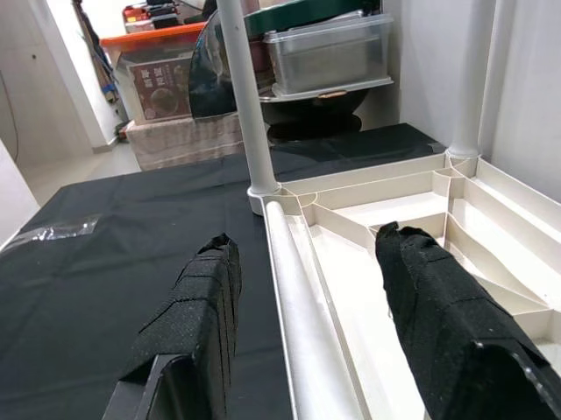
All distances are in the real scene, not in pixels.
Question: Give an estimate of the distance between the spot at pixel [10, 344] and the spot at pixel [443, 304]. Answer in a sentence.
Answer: The straight-line distance between the spot at pixel [10, 344] and the spot at pixel [443, 304] is 19.6 in.

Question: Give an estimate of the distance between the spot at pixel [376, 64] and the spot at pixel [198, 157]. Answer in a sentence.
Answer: The straight-line distance between the spot at pixel [376, 64] and the spot at pixel [198, 157] is 25.6 in.

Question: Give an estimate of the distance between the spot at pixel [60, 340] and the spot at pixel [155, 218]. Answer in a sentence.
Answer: The straight-line distance between the spot at pixel [60, 340] and the spot at pixel [155, 218] is 10.1 in.

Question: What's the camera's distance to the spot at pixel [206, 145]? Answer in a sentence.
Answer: The camera is separated from the spot at pixel [206, 145] by 46.8 in.

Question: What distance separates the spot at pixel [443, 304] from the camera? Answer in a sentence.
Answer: The camera sees the spot at pixel [443, 304] at a depth of 2.6 in.

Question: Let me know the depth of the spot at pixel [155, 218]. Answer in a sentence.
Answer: The distance between the camera and the spot at pixel [155, 218] comes out to 24.2 in.

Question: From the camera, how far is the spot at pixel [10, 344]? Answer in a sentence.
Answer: The distance from the camera to the spot at pixel [10, 344] is 15.8 in.

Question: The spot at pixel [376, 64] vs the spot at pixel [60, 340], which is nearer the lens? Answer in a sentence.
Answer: The nearer to the camera, of the spot at pixel [376, 64] and the spot at pixel [60, 340], is the spot at pixel [60, 340].

